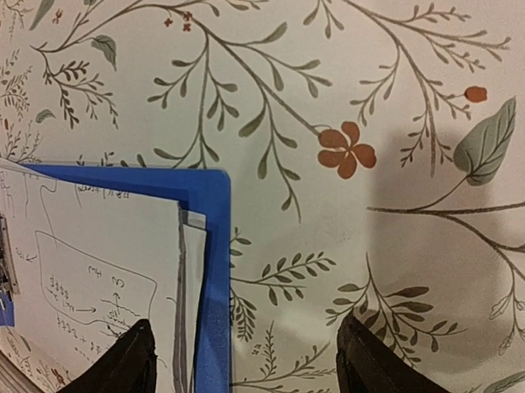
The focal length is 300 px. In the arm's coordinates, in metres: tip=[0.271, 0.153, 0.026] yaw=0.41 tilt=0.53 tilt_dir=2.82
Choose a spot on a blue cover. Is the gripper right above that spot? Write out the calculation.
Blue cover: pixel (202, 191)
Where the gripper would land: (264, 309)
Error right in the image ≈ -0.025 m
Error up in the image ≈ 0.046 m
Image right, in the arm's axes = (cos(yaw), sin(yaw)) = (cos(0.41), sin(0.41)) = (0.917, 0.399)
Image up, in the arm's axes = (-sin(yaw), cos(yaw)) = (-0.399, 0.917)
Move = error right · image right + error up · image up = -0.025 · (0.917, 0.399) + 0.046 · (-0.399, 0.917) = (-0.041, 0.032) m
Goal = tip + move = (0.271, 0.153) + (-0.041, 0.032) = (0.230, 0.185) m
Distance to move = √((-0.041)² + 0.032²) = 0.052 m
Lined up (within 0.02 m)? 0.052 ≥ 0.02, so no
